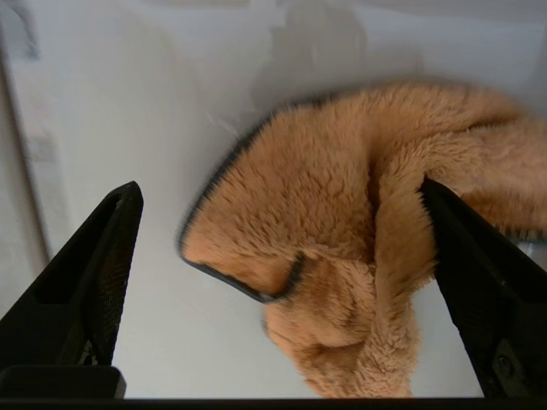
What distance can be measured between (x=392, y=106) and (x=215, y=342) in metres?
0.16

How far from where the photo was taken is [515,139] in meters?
0.13

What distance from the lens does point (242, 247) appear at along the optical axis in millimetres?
138

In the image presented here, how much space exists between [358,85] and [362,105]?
31mm

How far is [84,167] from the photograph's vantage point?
0.18m

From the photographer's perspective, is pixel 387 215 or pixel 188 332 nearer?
pixel 387 215

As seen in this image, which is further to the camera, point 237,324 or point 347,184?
point 237,324

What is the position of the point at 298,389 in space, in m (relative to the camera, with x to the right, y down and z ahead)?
(0.014, 0.108, 0.217)

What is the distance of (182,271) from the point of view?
0.20 metres

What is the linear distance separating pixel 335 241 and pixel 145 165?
106 millimetres

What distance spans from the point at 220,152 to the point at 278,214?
6.1cm

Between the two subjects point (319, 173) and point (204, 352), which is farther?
point (204, 352)

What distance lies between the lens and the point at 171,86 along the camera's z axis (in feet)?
0.55

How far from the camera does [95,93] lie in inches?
6.71

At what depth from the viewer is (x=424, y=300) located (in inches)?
7.49

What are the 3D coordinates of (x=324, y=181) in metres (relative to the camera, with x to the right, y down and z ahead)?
(0.016, -0.008, 0.124)

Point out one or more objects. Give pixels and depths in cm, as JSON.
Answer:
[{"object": "towel", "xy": [332, 188], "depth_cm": 12.3}]

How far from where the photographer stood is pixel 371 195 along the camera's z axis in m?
0.12
